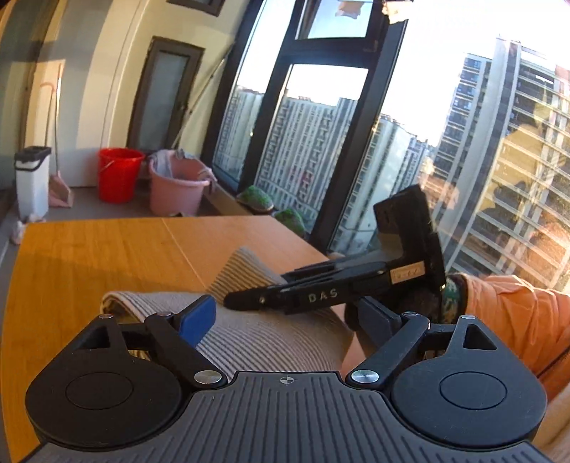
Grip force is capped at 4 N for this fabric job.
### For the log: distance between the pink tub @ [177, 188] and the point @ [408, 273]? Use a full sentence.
Going straight from the pink tub @ [177, 188] to the point @ [408, 273] covers 4.8 feet.

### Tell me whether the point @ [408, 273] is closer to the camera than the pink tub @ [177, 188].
Yes.

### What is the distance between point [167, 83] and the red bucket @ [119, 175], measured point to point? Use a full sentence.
Between point [167, 83] and the red bucket @ [119, 175], the distance is 2.6 feet.

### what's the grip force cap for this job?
4 N

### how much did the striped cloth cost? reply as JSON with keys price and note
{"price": null, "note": "can't tell the price from a photo"}

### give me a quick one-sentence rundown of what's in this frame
A striped piece of fabric sits on a wooden surface with black gripper parts around it, an orange-sleeved arm at the right, and tall buildings outside the windows.

